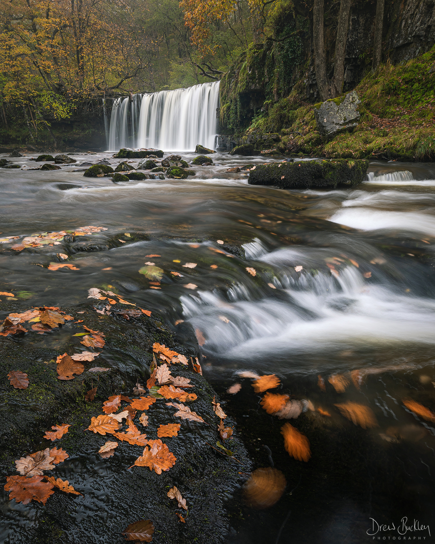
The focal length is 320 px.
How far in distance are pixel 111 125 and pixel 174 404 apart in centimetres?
3443

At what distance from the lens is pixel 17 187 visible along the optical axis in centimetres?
853

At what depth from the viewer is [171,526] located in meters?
1.31

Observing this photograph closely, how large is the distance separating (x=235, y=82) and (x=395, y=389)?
24.7m

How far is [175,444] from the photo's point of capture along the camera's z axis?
1.60 m

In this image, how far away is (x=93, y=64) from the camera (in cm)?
2852

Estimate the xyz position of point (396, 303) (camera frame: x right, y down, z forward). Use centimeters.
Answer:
(233, 40, 417)

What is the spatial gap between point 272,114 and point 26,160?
14.6 meters

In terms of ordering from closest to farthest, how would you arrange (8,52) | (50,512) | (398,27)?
(50,512)
(398,27)
(8,52)

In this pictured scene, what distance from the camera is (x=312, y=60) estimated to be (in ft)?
57.8

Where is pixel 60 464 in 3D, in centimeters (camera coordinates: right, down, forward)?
(-66, 81, 134)

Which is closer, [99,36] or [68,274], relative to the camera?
[68,274]

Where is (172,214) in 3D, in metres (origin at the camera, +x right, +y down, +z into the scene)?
(-0.91, -1.18, 6.55)

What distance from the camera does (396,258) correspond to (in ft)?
16.4

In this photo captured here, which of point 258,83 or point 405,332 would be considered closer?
point 405,332

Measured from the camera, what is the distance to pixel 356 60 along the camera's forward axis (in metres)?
16.6

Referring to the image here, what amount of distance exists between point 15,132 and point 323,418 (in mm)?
37256

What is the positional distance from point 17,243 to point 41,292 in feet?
5.72

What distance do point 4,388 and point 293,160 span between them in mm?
13167

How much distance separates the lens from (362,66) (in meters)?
16.5

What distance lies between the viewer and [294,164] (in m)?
9.72

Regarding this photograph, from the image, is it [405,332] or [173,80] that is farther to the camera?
[173,80]

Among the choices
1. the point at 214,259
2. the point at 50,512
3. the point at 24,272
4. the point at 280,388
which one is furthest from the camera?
the point at 214,259
